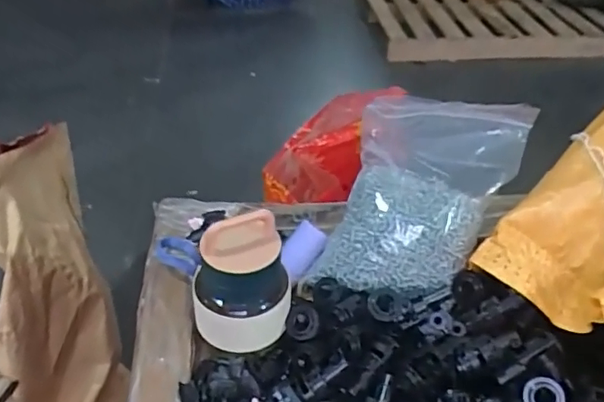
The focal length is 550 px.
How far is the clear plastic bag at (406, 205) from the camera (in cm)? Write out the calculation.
Edges: (303, 280), (537, 109)
Real span ≈ 25.1 cm
Span in the image = √((537 - 303)² + (280 - 109)²) = 290 px
Distance from the camera = focal length × real span / span in the image = 550 × 25.1 / 290 = 47.6 cm
